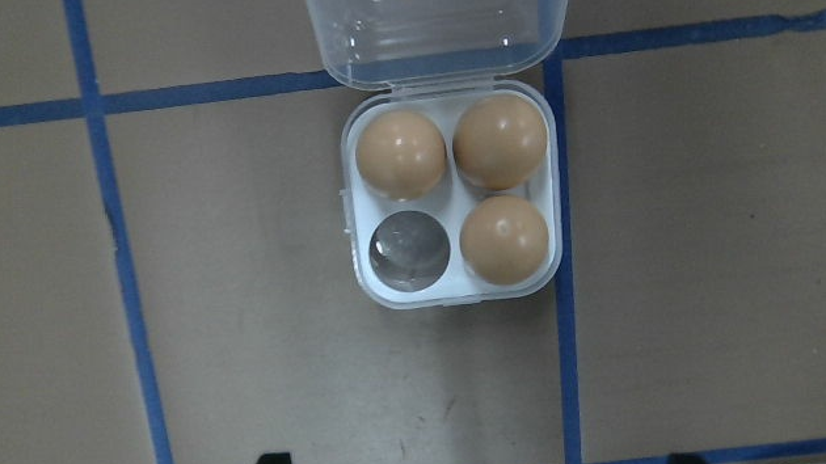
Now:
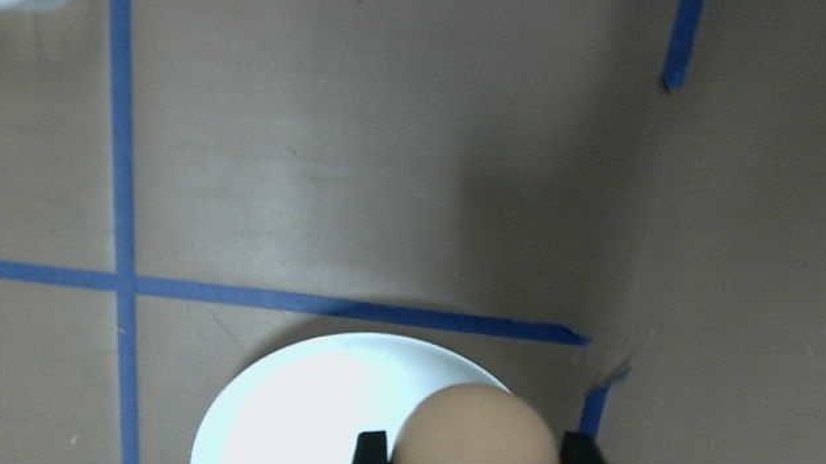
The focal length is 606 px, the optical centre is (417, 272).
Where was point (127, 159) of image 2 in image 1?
[572, 376]
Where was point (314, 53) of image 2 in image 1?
[717, 265]
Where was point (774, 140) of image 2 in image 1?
out of view
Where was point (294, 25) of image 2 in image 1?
[700, 248]
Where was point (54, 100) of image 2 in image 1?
[510, 344]
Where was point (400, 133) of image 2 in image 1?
[790, 307]
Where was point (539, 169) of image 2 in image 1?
out of view
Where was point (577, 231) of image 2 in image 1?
out of view
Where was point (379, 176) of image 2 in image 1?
[776, 343]
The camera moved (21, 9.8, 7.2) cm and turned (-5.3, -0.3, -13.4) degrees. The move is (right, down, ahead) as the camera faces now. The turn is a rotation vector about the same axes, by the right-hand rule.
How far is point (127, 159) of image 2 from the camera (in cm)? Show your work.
In image 1: (572, 376)
Lens distortion: small
With the camera's turn undone = (572, 376) rotated by (5.3, 0.3, 13.4) degrees = (552, 352)
Disparity in x = 552 - 127 = 425 px
Pixels from centre = 552 - 417 = 135 px
Depth = (focal length * move right - pixels from centre * move ahead) / disparity = (606 * 21 - 135 * 7.2) / 425 = (12726 - 972) / 425 = 11754 / 425 = 27.7 cm
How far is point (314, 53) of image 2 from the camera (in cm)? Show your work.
In image 1: (717, 265)
Lens distortion: small
With the camera's turn undone = (717, 265) rotated by (5.3, 0.3, 13.4) degrees = (721, 280)
Disparity in x = 721 - 314 = 407 px
Pixels from centre = 721 - 417 = 304 px
Depth = (focal length * move right - pixels from centre * move ahead) / disparity = (606 * 21 - 304 * 7.2) / 407 = (12726 - 2188.8) / 407 = 10537.2 / 407 = 25.9 cm
